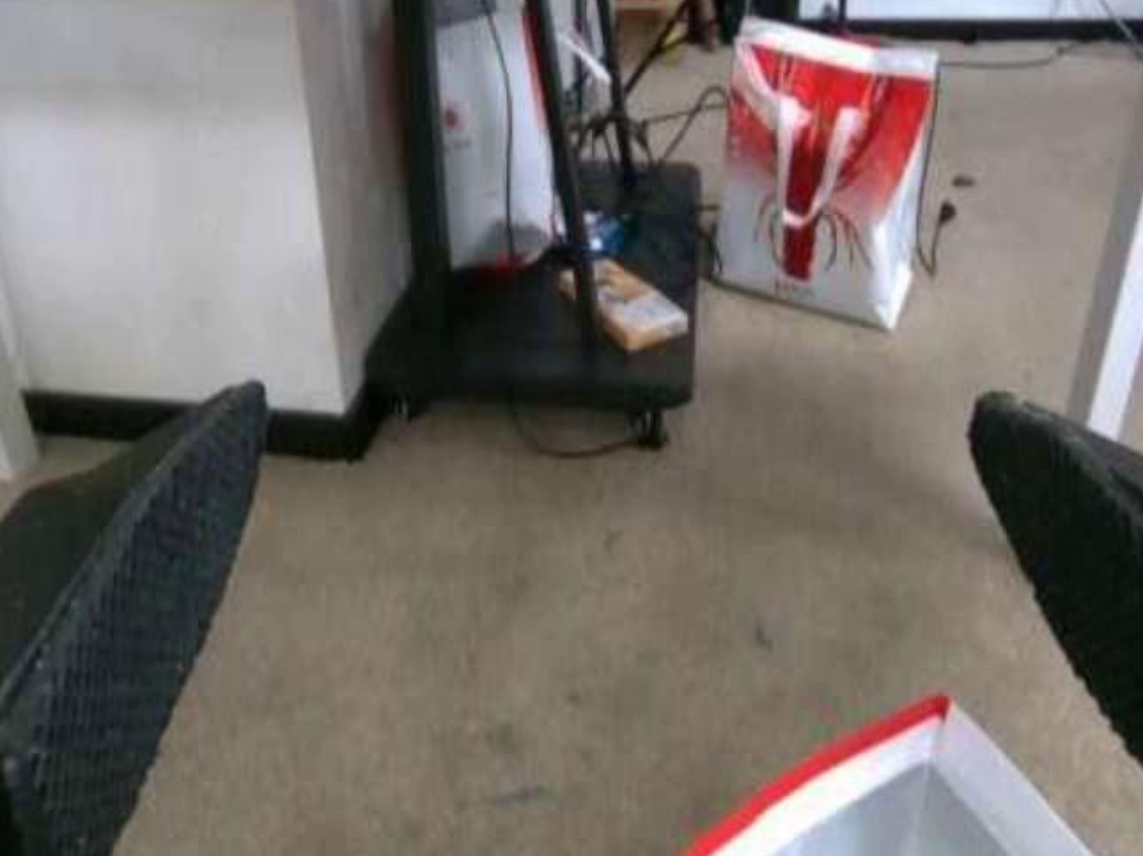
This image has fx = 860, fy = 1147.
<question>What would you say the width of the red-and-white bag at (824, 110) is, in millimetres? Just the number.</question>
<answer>269</answer>
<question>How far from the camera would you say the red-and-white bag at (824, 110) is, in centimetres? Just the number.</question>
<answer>118.2</answer>
